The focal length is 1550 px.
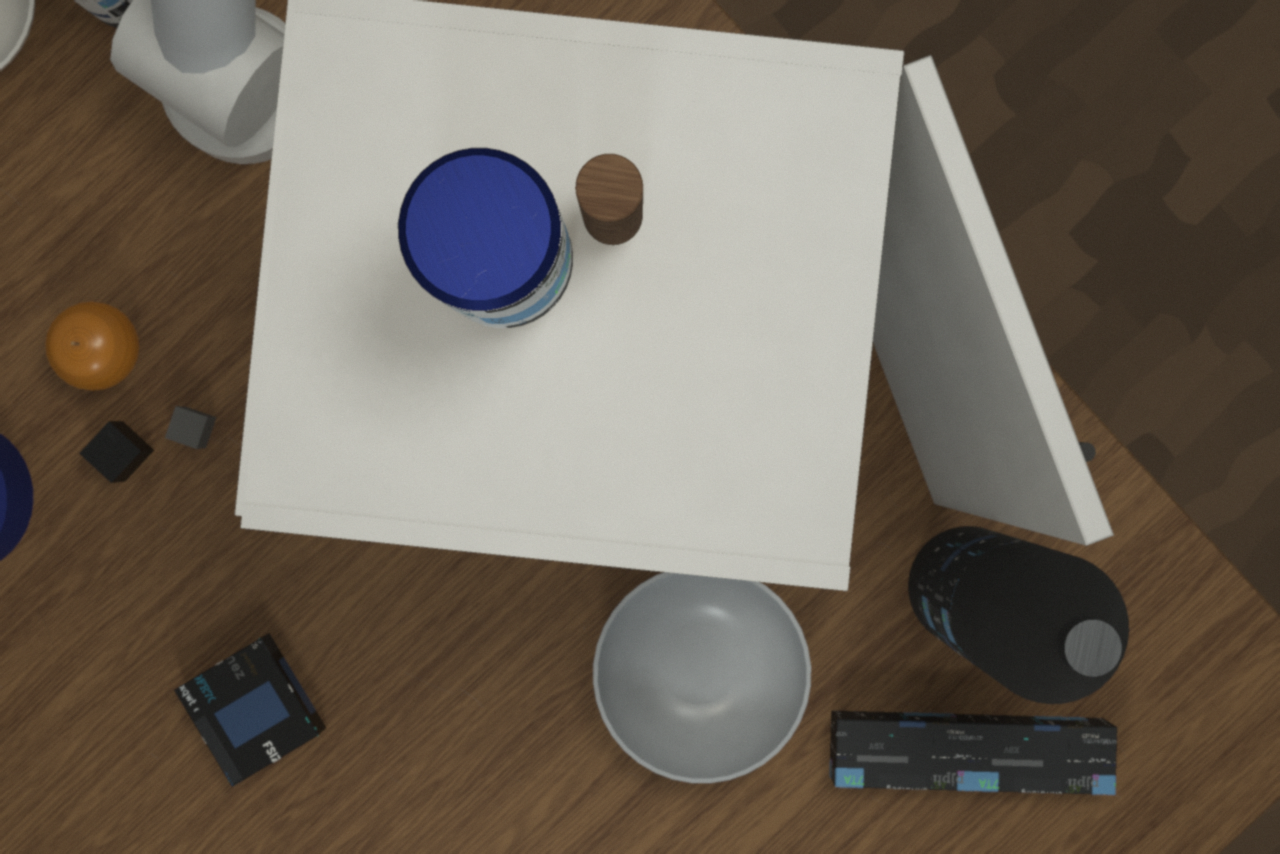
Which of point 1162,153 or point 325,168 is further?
point 1162,153

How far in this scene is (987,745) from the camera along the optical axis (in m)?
1.095

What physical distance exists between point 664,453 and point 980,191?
0.197m

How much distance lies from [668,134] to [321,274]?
0.179 m

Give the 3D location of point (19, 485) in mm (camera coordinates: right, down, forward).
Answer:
(-443, 42, 1106)

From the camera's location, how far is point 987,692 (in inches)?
44.49

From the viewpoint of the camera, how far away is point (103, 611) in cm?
113.0

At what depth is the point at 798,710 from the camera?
3.542ft

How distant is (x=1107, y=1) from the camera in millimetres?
1914

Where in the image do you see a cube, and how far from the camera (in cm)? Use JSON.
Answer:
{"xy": [190, 427], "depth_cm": 110.5}

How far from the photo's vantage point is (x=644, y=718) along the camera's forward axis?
1114 millimetres

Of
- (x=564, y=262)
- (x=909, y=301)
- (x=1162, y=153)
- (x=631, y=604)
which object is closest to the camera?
(x=564, y=262)

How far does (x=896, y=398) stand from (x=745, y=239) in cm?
40.4

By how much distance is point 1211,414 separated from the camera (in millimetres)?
1915

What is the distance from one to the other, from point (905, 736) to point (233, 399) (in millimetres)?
540

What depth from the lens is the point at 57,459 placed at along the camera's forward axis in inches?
44.46

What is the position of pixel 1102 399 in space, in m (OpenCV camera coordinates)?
(0.571, -0.034, 1.915)

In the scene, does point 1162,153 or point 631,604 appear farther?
point 1162,153

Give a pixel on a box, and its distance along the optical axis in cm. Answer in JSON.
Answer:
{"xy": [250, 709], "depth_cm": 110.2}
